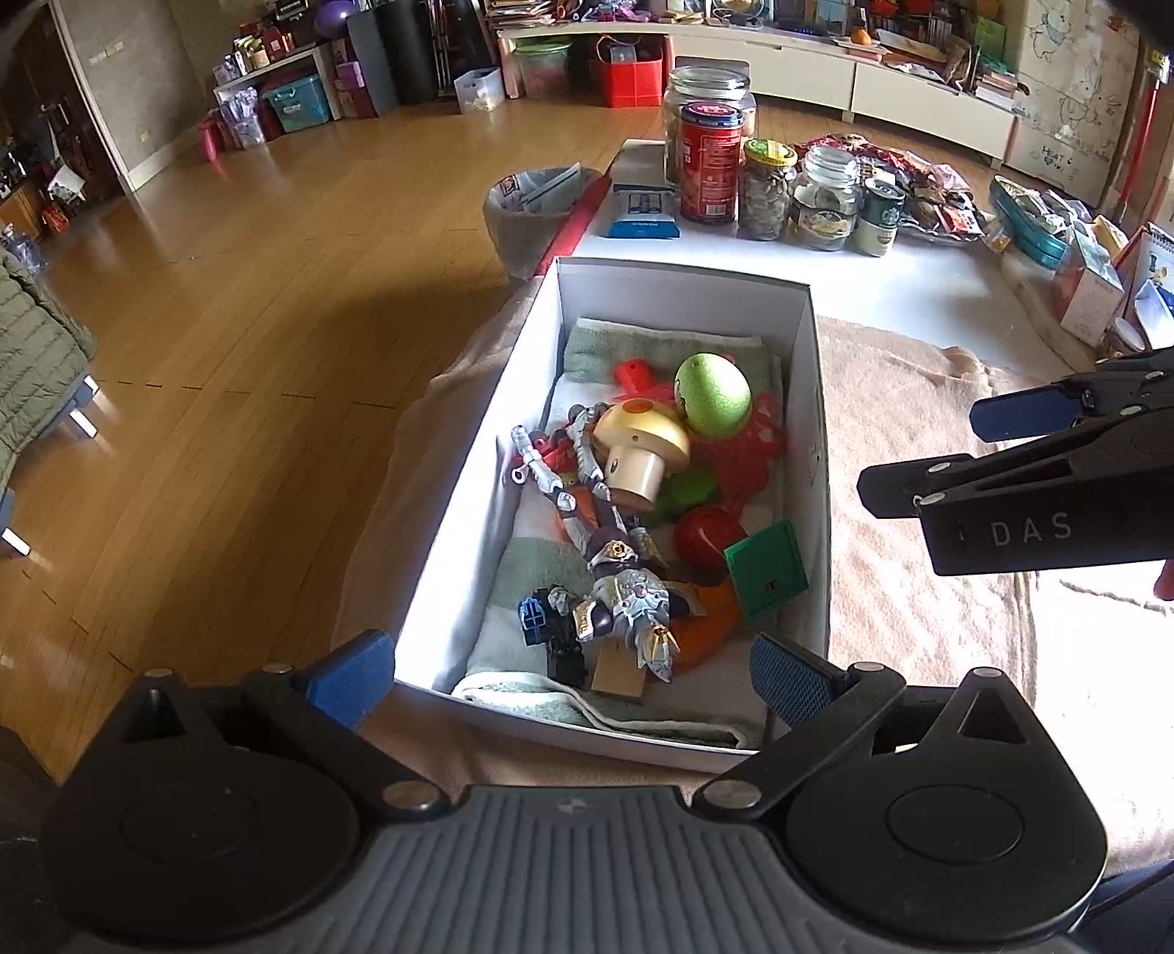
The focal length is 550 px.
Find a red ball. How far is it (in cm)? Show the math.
Location: (709, 536)
Edge pixels: (689, 567), (724, 506)
Apparent size = sqrt((724 - 689)**2 + (567 - 506)**2) = 70 px
Actual size ~ 4.5 cm
Distance from the camera = focal length * actual size / apparent size = 550 * 4.5 / 70 = 35.4 cm
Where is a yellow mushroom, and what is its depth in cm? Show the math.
Location: (643, 456)
Edge pixels: (630, 399), (656, 495)
Apparent size = sqrt((656 - 630)**2 + (495 - 399)**2) = 99 px
Actual size ~ 6.3 cm
Distance from the camera = focal length * actual size / apparent size = 550 * 6.3 / 99 = 35.0 cm
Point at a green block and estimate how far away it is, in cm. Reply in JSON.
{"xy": [767, 566], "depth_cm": 27.9}
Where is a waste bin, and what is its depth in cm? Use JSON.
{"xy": [536, 213], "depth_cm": 74.9}
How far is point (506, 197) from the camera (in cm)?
81.6
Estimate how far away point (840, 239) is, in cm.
55.8
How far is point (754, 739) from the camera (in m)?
0.29
